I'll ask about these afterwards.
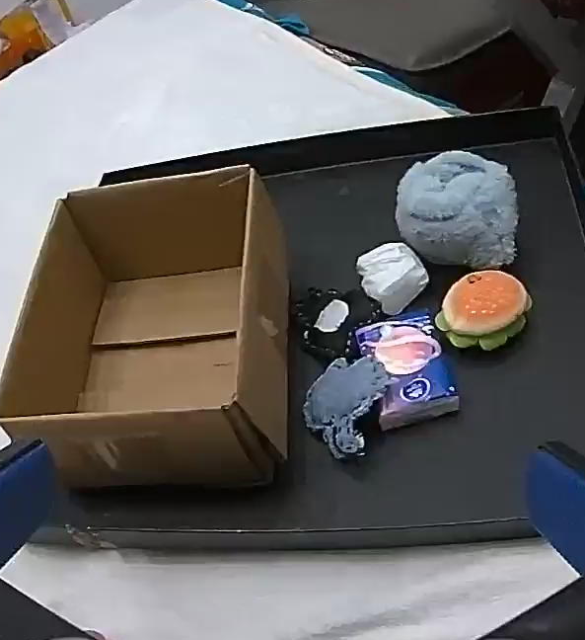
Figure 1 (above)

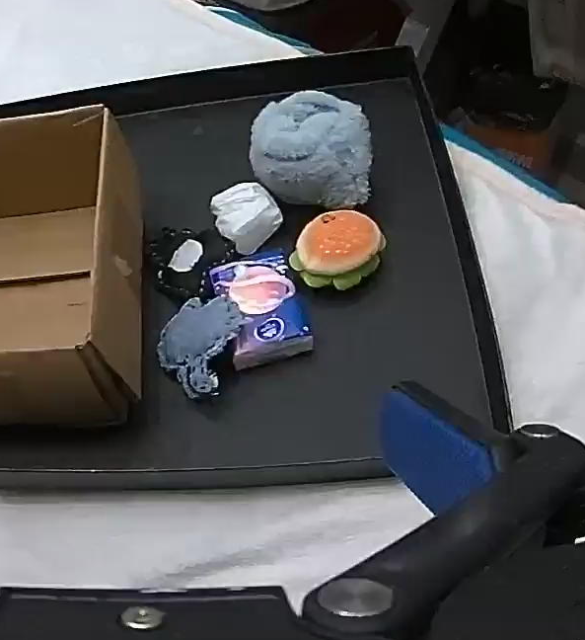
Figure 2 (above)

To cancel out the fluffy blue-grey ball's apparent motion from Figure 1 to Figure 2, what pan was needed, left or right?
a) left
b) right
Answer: a)
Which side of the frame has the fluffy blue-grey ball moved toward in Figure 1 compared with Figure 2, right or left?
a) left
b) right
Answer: b)
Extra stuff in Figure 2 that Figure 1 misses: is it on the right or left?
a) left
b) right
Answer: b)
